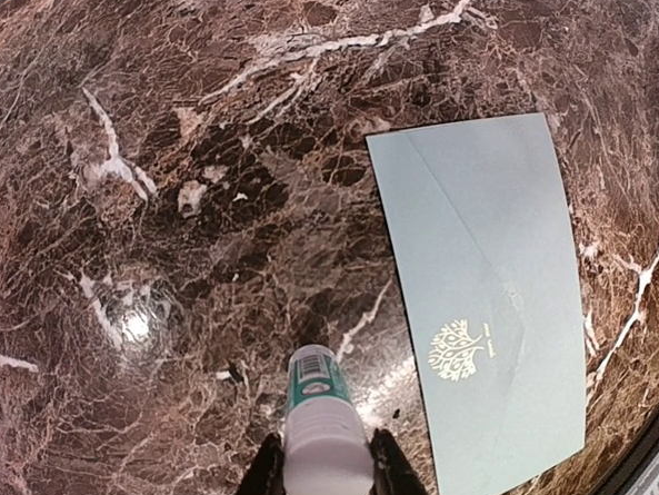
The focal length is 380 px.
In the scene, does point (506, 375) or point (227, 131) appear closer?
point (227, 131)

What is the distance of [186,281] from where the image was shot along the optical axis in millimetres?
162

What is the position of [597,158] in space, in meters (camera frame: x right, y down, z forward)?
(0.169, -0.056, 0.196)

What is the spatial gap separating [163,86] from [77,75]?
5.1cm

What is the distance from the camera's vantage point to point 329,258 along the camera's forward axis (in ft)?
0.562

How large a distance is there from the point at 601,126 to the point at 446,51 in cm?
11.9

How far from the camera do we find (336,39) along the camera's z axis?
170 millimetres

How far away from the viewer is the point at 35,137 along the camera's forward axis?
0.148 meters

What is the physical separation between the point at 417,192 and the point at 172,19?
0.150 metres

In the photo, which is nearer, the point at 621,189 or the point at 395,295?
the point at 395,295

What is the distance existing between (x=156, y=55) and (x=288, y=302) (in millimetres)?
136

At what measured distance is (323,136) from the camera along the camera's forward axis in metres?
0.170

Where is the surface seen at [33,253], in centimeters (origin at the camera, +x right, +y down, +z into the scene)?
(-14.6, 0.3, 14.9)

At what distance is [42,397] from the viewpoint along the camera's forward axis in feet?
0.492

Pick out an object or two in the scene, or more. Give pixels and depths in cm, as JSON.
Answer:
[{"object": "flat-lying teal envelope", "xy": [480, 288], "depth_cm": 18.0}, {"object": "glue stick", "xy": [327, 426], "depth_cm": 8.8}]

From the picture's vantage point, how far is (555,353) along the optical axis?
0.620 feet

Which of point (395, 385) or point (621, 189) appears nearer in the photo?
point (395, 385)

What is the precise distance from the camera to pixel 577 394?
0.193 meters
